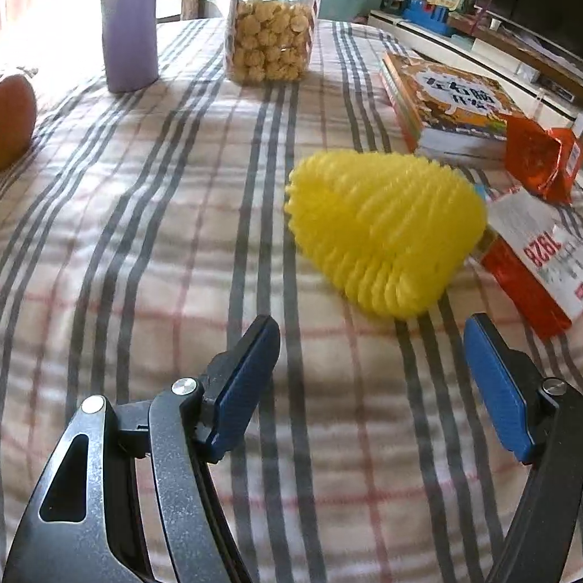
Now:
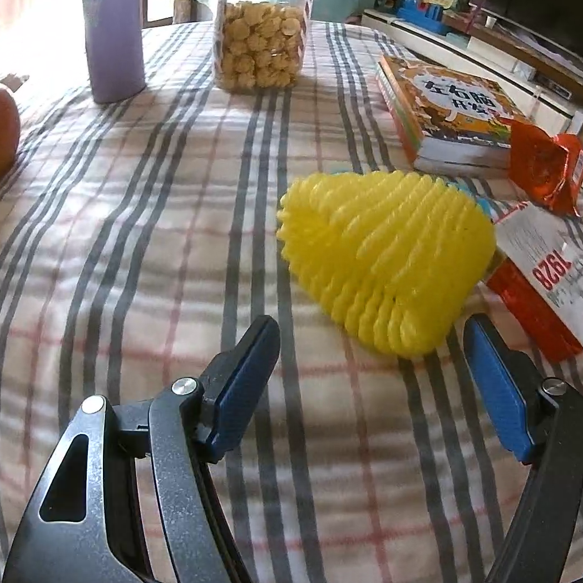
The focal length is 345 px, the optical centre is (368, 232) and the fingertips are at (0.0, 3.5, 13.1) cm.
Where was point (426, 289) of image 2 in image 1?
[419, 251]
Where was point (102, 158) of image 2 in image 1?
[117, 142]
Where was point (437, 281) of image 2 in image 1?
[430, 246]
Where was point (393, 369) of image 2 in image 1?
[390, 334]
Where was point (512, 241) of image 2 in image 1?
[504, 221]
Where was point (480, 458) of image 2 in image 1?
[472, 425]
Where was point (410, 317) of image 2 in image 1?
[405, 277]
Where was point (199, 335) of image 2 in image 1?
[209, 299]
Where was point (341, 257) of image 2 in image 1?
[343, 224]
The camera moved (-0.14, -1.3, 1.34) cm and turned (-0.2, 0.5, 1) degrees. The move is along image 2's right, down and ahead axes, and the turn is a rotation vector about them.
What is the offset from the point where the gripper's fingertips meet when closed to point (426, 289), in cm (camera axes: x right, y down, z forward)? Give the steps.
Match in image 1: (419, 251)
Lens distortion: small
Without the rotation = (419, 251) rotated by (0.2, -0.5, -1) degrees = (416, 249)
Shift in y = 249 - 289 = -40 px
Pixels from centre = 249 - 232 = 17 px
Depth = (focal length * move down - pixels from centre * move ahead) / shift = (345 * (-1.3) - 17 * 1.34) / (-40) = (-448.5 - 22.78) / (-40) = -471.28 / (-40) = 11.8 cm
Right of the camera = (x - centre x) * depth / focal length = (426 - 368) * 11.8 / 345 = 2.0 cm
Down from the camera = (y - centre y) * depth / focal length = (289 - 232) * 11.8 / 345 = 1.9 cm
From the fingertips = (right, down, depth) - fingertips = (2.0, 1.9, 11.8) - (0.0, 3.5, 13.1) = (2.0, -1.6, -1.3) cm
If I closed now, would that point be between the fingertips? maybe
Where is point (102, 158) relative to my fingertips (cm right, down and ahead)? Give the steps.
Match in image 1: (117, 142)
Lens distortion: too large to triangulate
Depth ~ 19.6 cm
Right of the camera ~ -19.8 cm
Down from the camera ~ -5.5 cm
From the fingertips = (right, down, depth) - fingertips = (-19.8, -5.5, 19.6) - (0.0, 3.5, 13.1) = (-19.8, -9.0, 6.5) cm
If I closed now, would that point be between the fingertips? no
